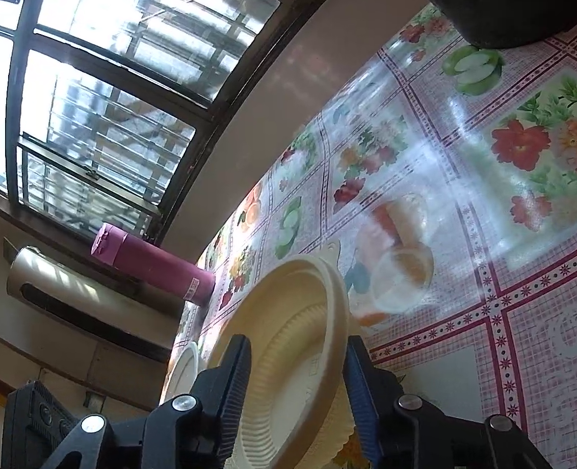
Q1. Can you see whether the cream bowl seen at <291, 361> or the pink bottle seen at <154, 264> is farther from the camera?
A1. the pink bottle

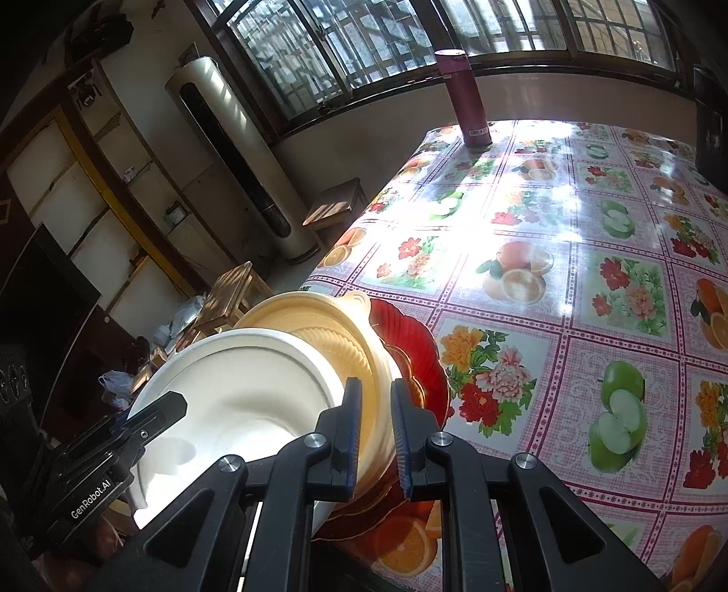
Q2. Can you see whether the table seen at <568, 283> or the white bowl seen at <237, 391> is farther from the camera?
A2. the table

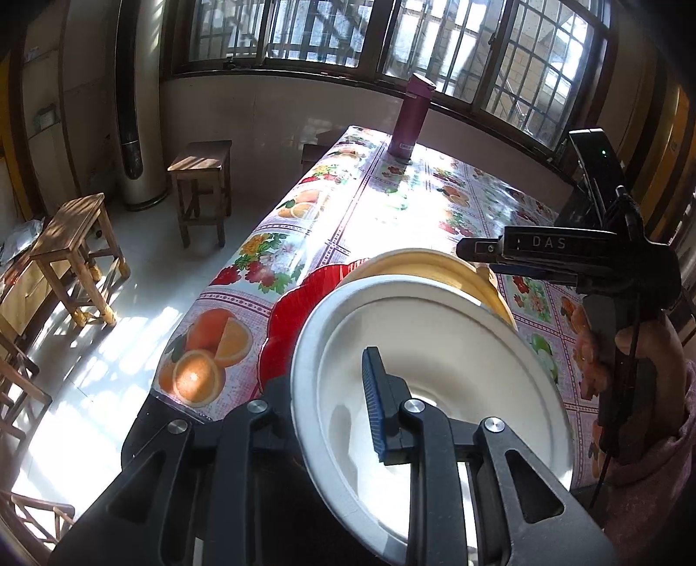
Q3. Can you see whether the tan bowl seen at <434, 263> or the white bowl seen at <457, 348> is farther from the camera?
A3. the tan bowl

